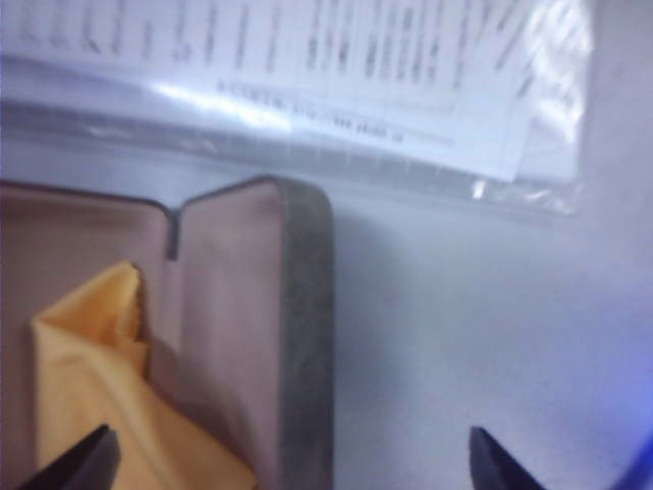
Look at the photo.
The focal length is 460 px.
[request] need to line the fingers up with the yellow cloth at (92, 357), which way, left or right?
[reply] left
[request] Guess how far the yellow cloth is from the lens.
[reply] approx. 145mm
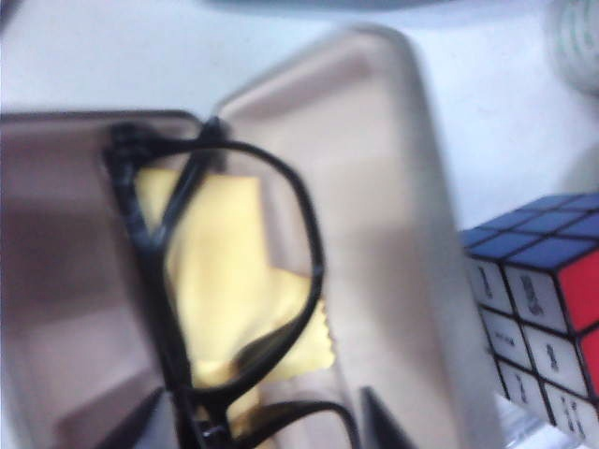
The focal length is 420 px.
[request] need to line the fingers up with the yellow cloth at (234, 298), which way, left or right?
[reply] left
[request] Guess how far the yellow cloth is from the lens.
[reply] approx. 118mm
